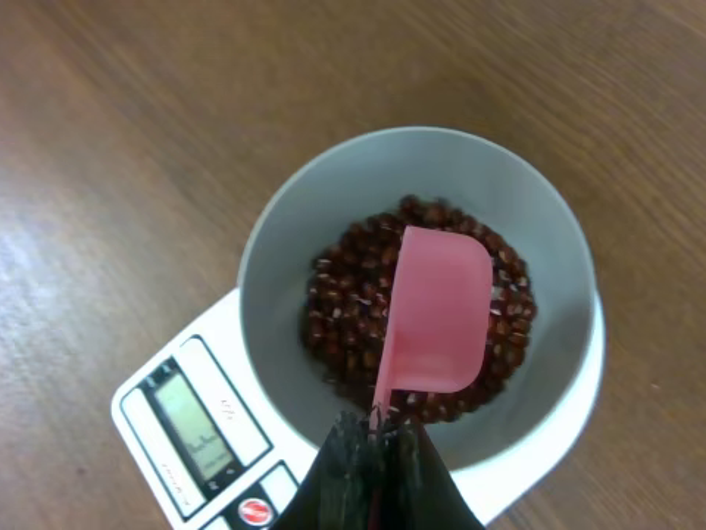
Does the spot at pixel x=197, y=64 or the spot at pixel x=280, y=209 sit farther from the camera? the spot at pixel x=197, y=64
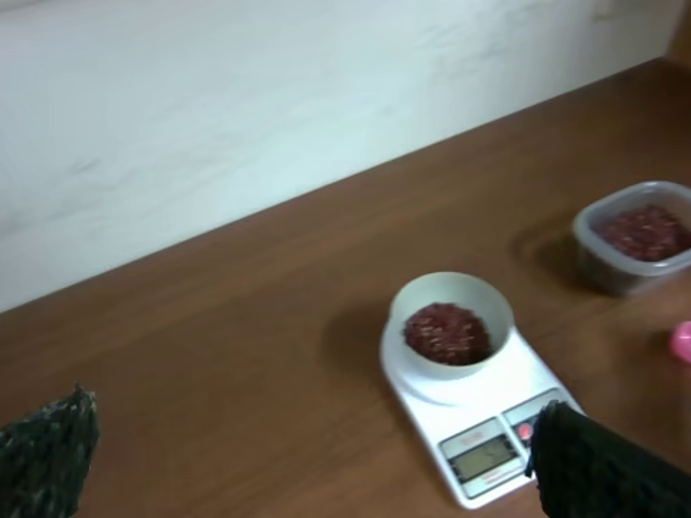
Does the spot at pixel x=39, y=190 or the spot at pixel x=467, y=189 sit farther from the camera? the spot at pixel x=467, y=189
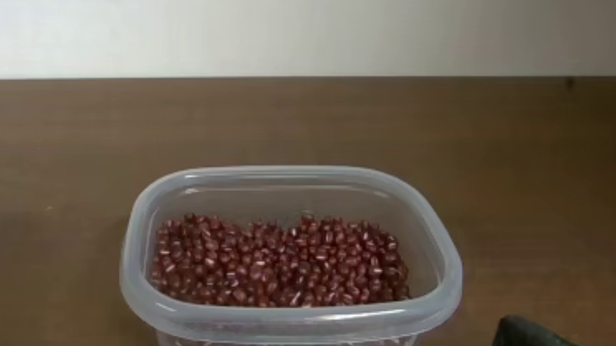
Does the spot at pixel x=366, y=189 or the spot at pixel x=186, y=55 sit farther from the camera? the spot at pixel x=186, y=55
